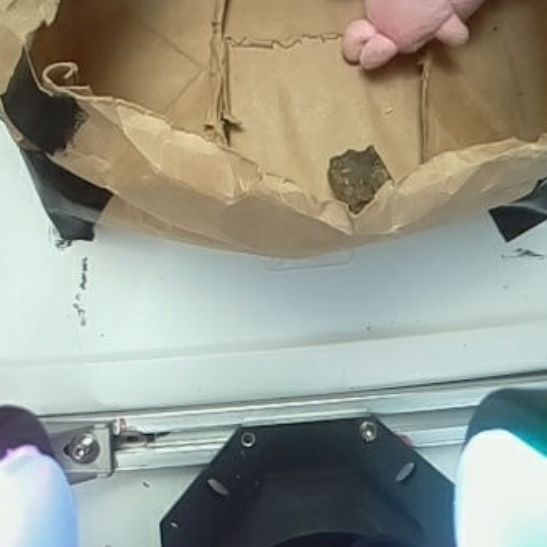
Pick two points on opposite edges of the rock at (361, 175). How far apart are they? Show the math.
Physical span ≈ 2.9 cm
Edge pixels: (332, 191), (385, 164)
Span in pixels = √((385 - 332)² + (191 - 164)²) = 59 px
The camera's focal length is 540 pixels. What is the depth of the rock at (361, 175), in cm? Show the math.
Depth = focal length × physical span / span in pixels = 540 × 2.9 / 59 = 26.5 cm
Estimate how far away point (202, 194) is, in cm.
17.0
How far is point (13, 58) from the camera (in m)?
0.18
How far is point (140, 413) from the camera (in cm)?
28.8
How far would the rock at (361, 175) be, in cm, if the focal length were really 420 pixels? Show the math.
Depth = focal length × physical span / span in pixels = 420 × 2.9 / 59 = 20.6 cm
